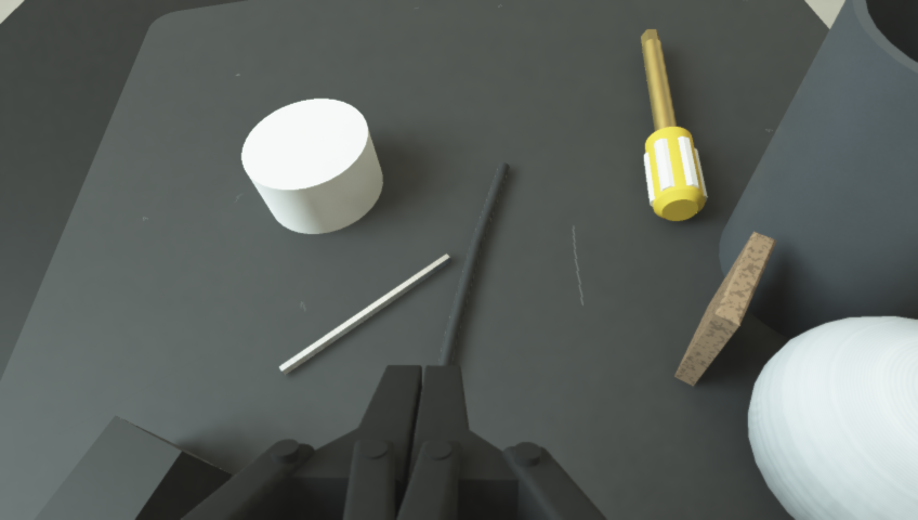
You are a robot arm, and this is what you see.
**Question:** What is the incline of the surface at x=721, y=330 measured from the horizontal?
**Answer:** 90°

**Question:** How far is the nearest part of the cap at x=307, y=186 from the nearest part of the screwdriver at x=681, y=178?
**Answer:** 0.124 m

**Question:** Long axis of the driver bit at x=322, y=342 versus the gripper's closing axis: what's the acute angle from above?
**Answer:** 38°

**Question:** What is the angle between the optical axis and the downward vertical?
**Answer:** 34°

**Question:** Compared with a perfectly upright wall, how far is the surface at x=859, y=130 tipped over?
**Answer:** 0°

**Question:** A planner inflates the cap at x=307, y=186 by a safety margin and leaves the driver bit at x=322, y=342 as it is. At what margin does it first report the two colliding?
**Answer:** 0.045 m

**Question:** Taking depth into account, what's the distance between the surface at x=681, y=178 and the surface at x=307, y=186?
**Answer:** 0.156 m

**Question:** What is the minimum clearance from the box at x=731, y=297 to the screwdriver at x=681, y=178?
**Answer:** 0.040 m

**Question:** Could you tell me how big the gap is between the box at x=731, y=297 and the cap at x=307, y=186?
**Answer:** 0.151 m

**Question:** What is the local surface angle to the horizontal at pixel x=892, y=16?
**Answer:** 90°

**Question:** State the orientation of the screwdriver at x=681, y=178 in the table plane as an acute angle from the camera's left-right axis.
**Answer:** 84°

